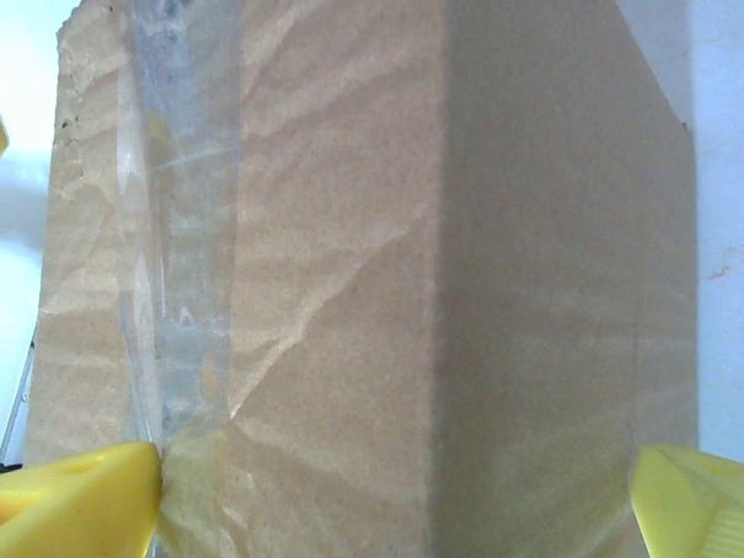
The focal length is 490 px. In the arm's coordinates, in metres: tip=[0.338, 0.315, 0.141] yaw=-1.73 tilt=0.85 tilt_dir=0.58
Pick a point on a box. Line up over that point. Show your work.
Box: pixel (370, 246)
Going straight down, the gripper lands at: (398, 467)
Offset right in the image ≈ 0.018 m (as if seen from straight overhead; perspective puts the point's pixel left of the landing spot)
Offset up in the image ≈ 0.036 m
Image right, in the arm's axes = (cos(yaw), sin(yaw)) = (cos(-1.73), sin(-1.73)) = (-0.159, -0.987)
Image up, in the arm's axes = (-sin(yaw), cos(yaw)) = (0.987, -0.159)
Move = offset right × image right + offset up × image up = 0.018 × (-0.159, -0.987) + 0.036 × (0.987, -0.159) = (0.033, -0.023) m
Target = tip + move = (0.338, 0.315) + (0.033, -0.023) = (0.371, 0.292) m
Distance to move = √(0.033² + (-0.023)²) = 0.040 m
Lined up already (within 0.02 m)? 0.040 ≥ 0.02, so no
